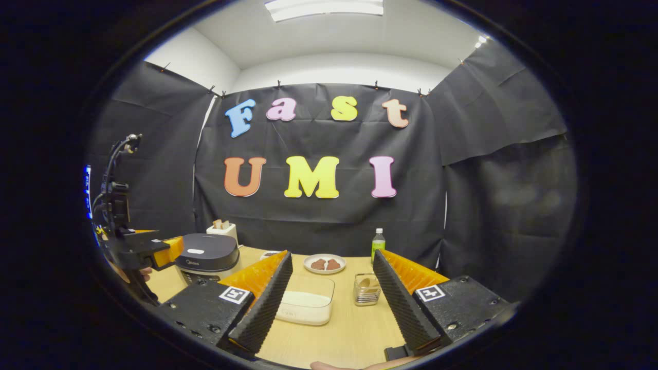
> Compute the depth of the holder at x=367, y=289 in camera coordinates. I need it in mm.
Approximately 378 mm.
> Compute the depth of the cooker at x=205, y=257 in camera coordinates. I need it in mm.
Approximately 288 mm.
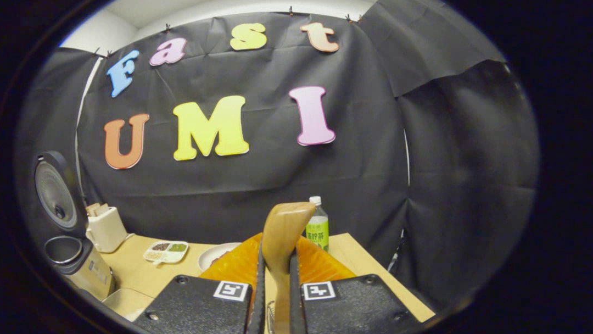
> Compute the depth of the bottle at x=317, y=228 in camera coordinates. I need it in mm.
Approximately 414 mm.
> Compute the depth of pixel x=404, y=109 in camera coordinates. I need it in mm.
Approximately 703 mm.
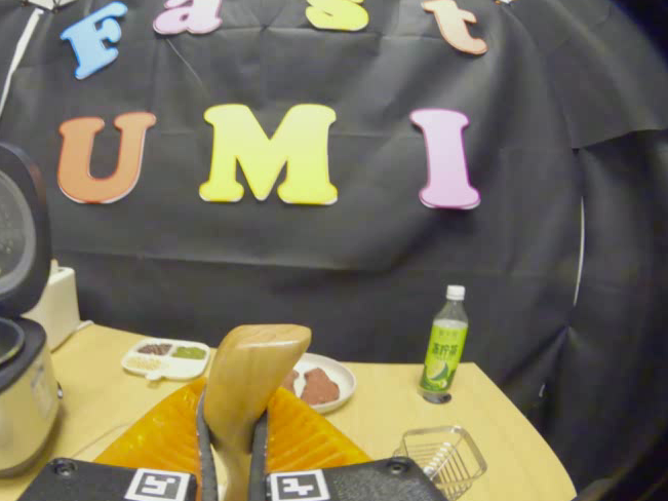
> Compute the depth of the wooden spoon at x=247, y=378 in camera coordinates. I need it in mm.
Approximately 86 mm.
> Compute the depth of pixel x=53, y=377 in camera coordinates. I need it in mm.
Approximately 240 mm.
